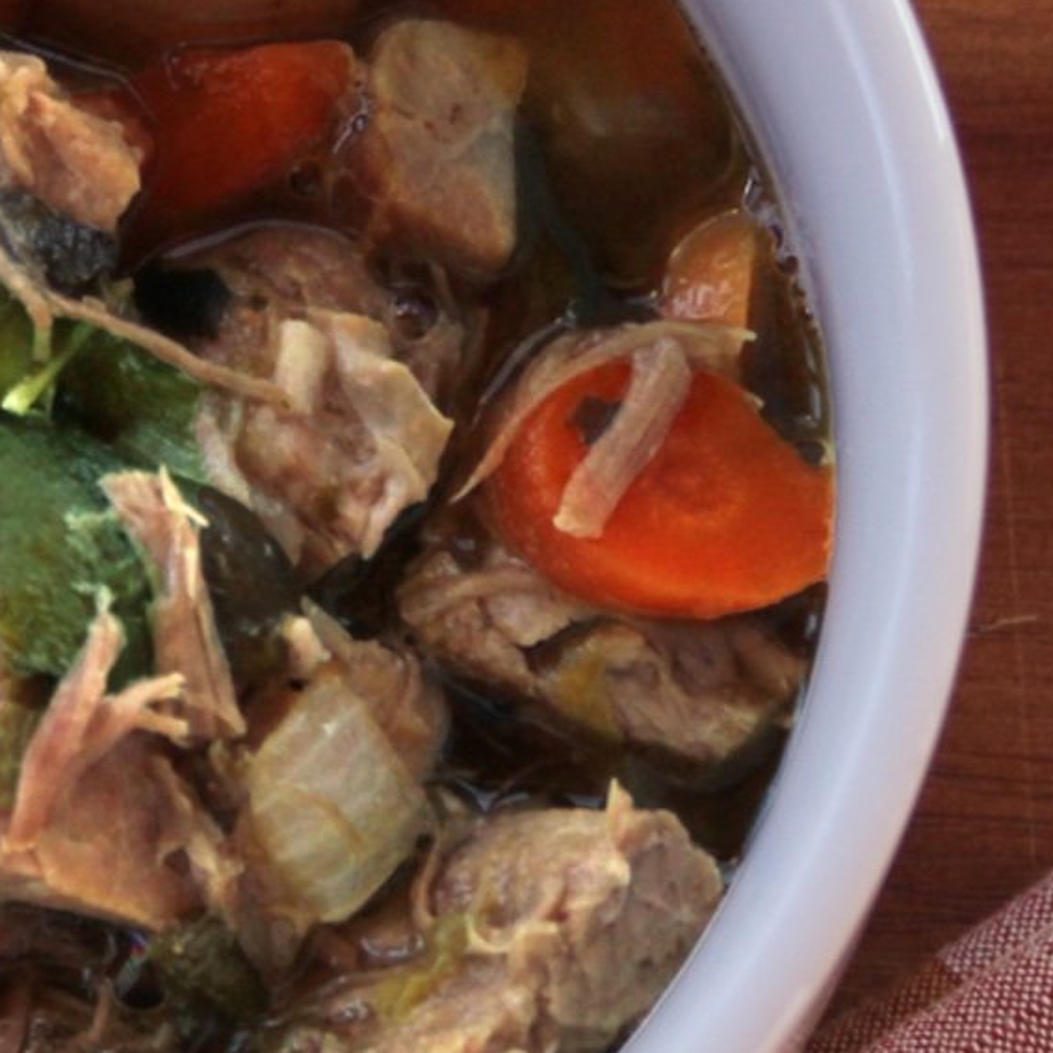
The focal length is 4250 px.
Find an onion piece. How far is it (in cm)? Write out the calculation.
Location: (331, 803)
Endpoints: (324, 676), (342, 918)
Span in the image = sqrt((342 - 324)**2 + (918 - 676)**2) = 243 px
Actual span ~ 1.7 cm
Depth = focal length * actual span / span in the image = 4250 * 1.7 / 243 = 29.7 cm
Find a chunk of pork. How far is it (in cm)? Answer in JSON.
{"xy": [465, 1035], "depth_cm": 28.8}
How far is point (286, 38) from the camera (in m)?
0.315
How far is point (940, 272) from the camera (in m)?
0.274
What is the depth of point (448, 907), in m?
0.298
